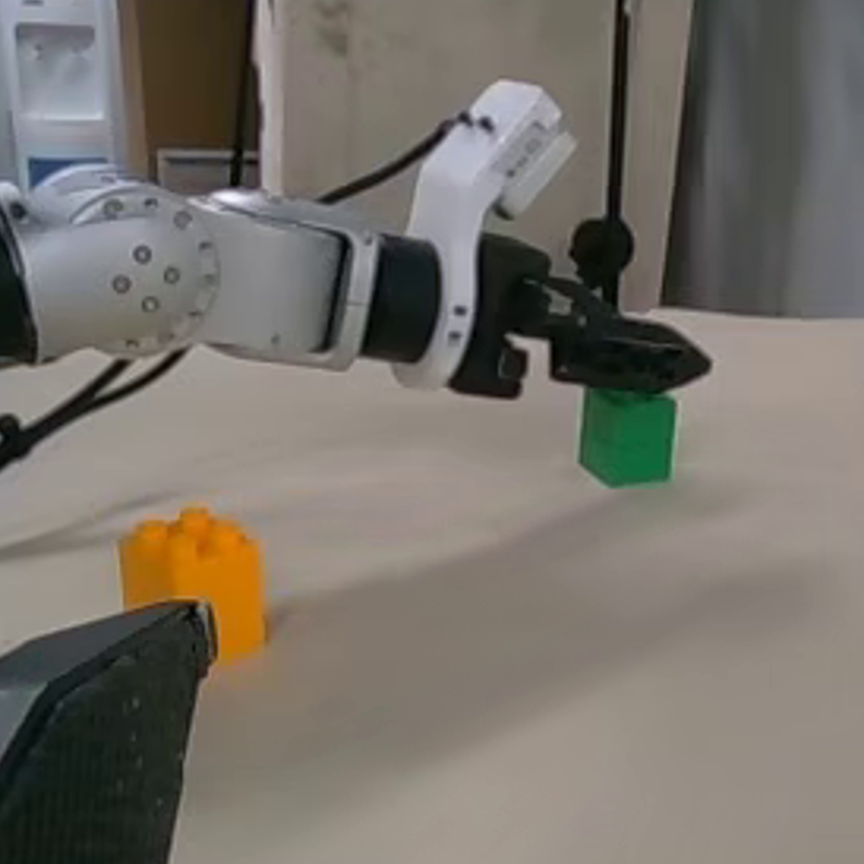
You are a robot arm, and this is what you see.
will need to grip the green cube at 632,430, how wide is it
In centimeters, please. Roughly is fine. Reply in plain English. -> Looks like 4 cm.
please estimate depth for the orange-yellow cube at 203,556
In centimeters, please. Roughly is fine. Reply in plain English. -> It's about 35 cm away.
